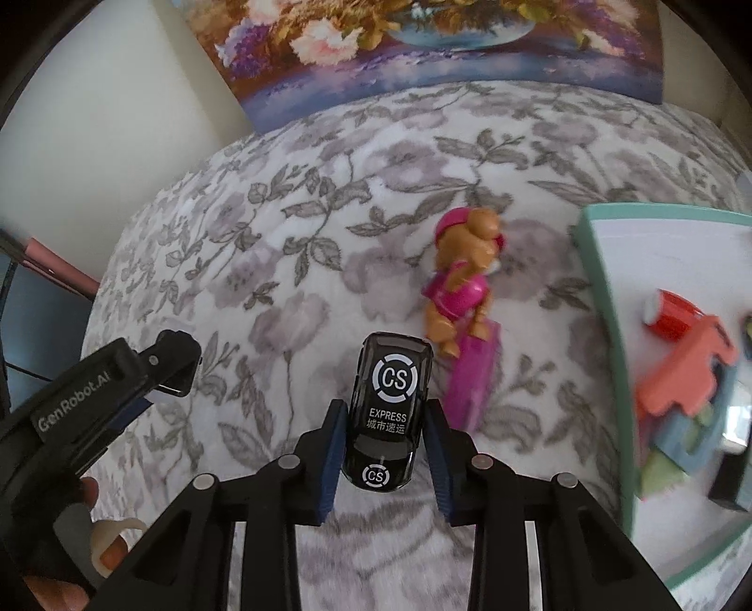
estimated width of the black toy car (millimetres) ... 28
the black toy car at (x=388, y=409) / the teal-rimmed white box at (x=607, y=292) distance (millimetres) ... 121
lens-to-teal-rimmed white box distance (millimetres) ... 111
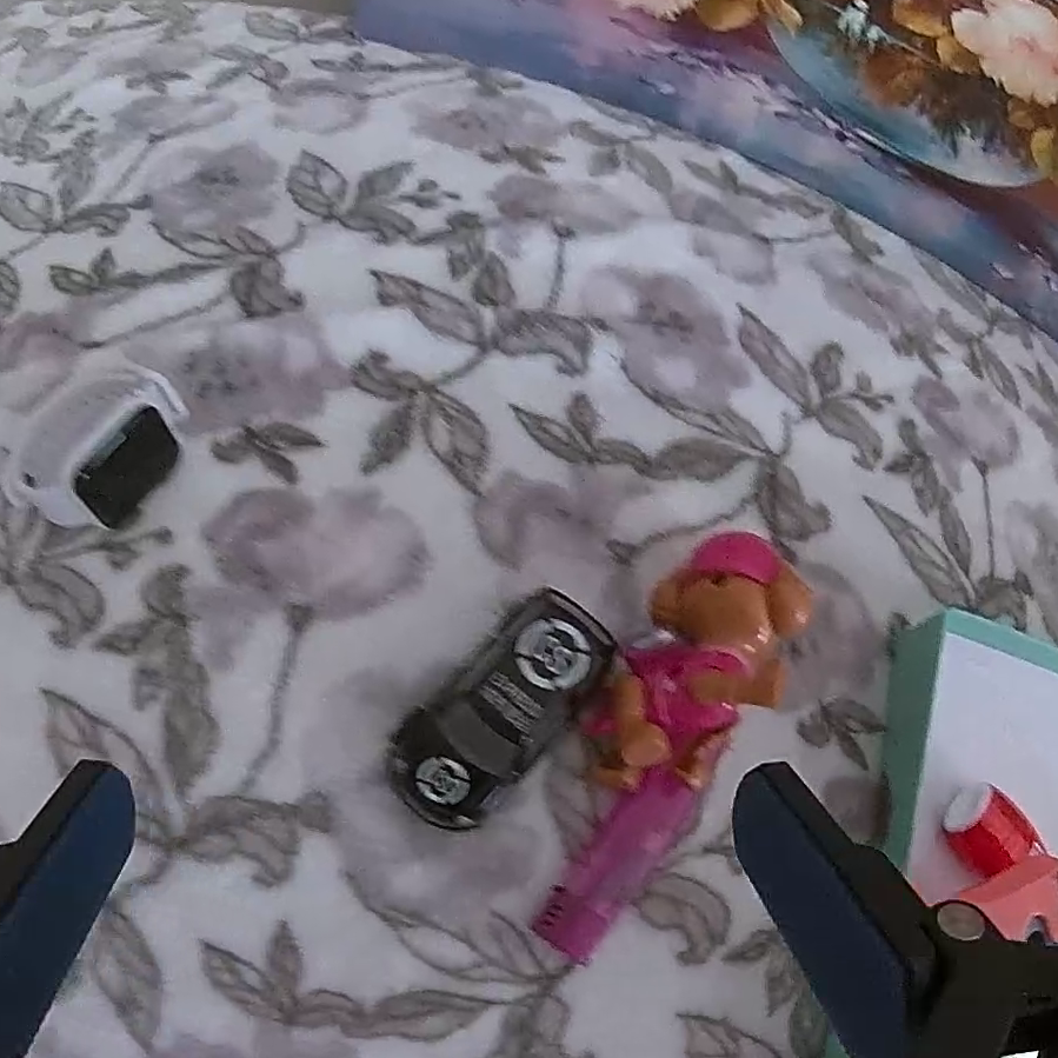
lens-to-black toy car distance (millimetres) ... 179
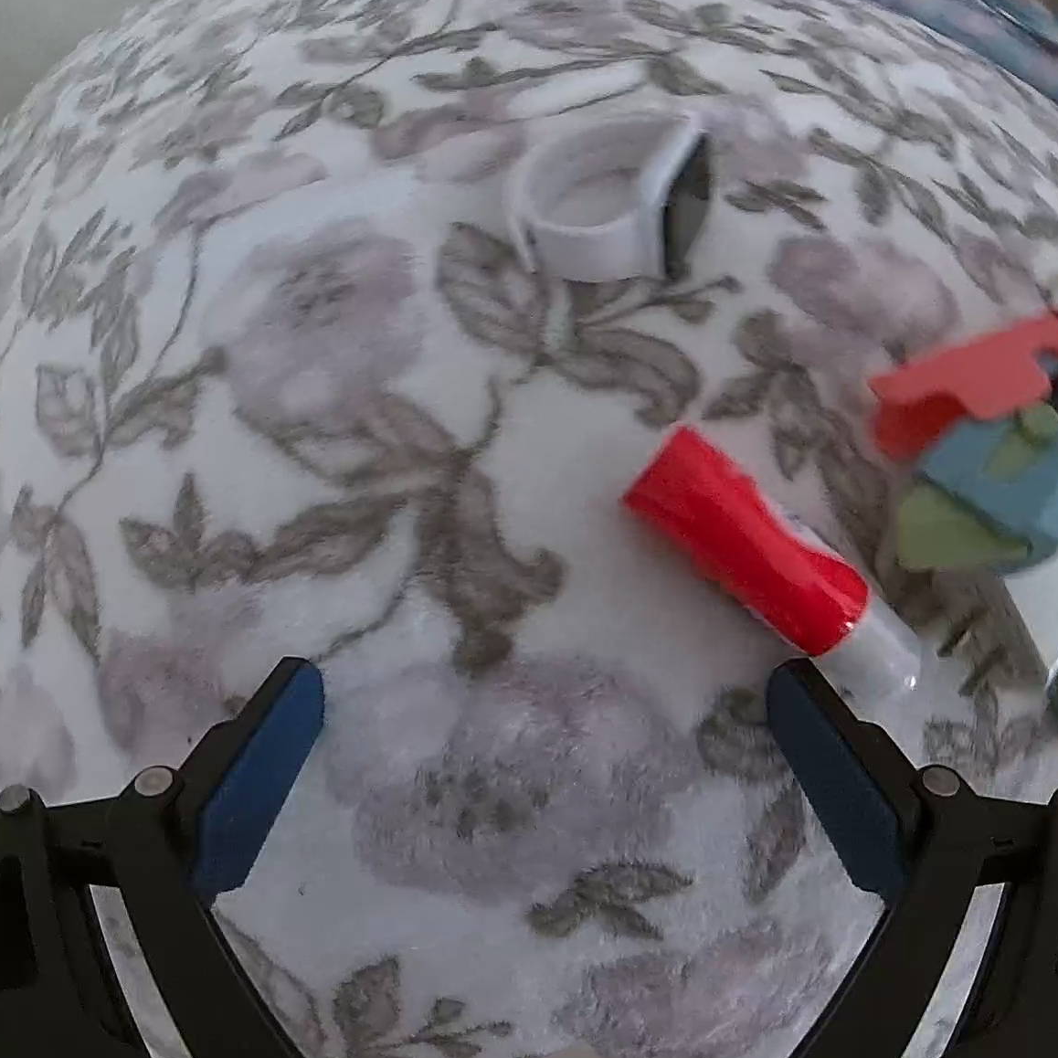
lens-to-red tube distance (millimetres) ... 98
